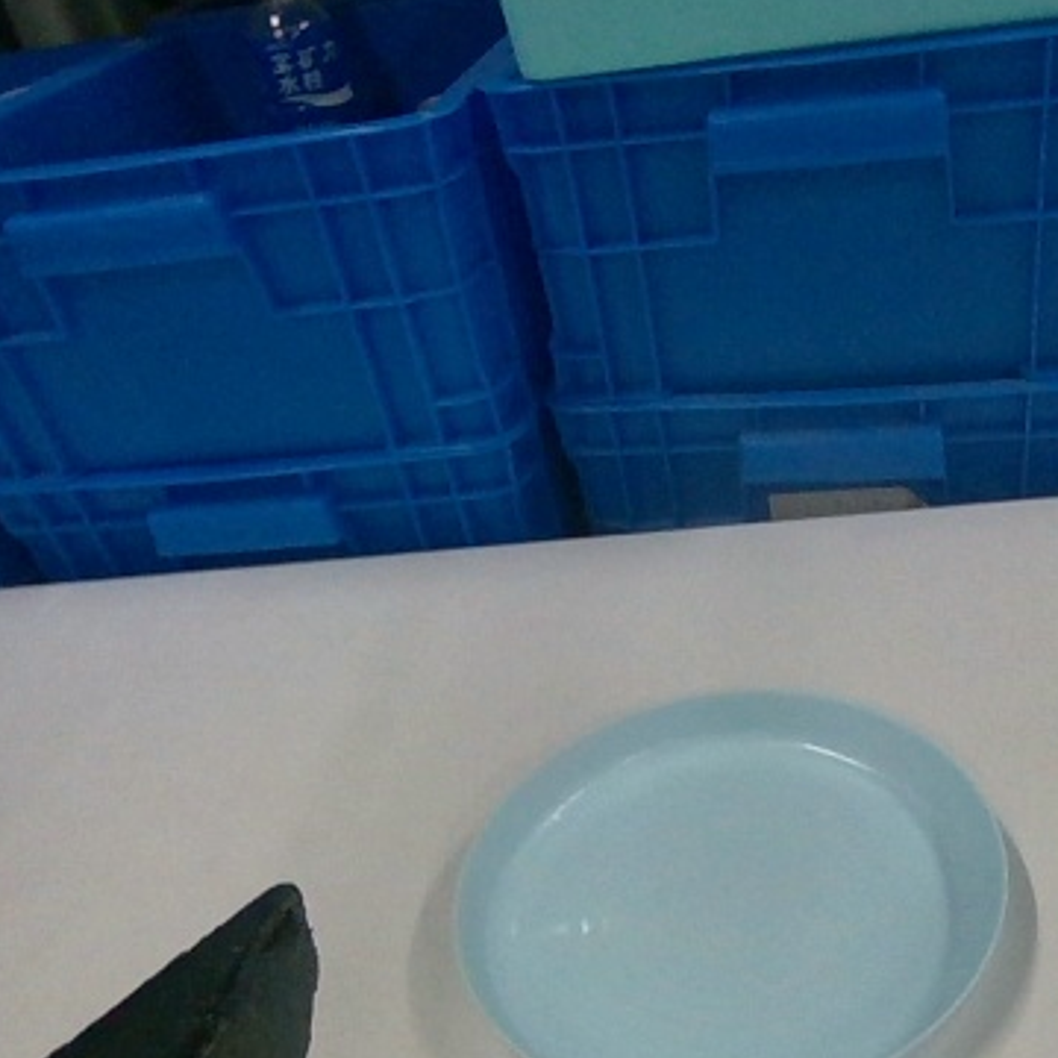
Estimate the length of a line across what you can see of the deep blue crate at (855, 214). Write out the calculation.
True size ≈ 15.4 cm
Edge pixels: (843, 49), (868, 383)
Apparent size = √((868 - 843)² + (383 - 49)²) = 335 px
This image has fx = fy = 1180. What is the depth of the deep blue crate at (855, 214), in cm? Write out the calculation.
Distance from the camera = focal length × true size / apparent size = 1180 × 15.4 / 335 = 54.2 cm
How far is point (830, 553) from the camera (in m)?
0.571
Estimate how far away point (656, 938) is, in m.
0.394
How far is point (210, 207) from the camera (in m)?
0.514
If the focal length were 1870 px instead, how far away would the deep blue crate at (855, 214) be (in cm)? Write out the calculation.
Distance from the camera = focal length × true size / apparent size = 1870 × 15.4 / 335 = 86.0 cm
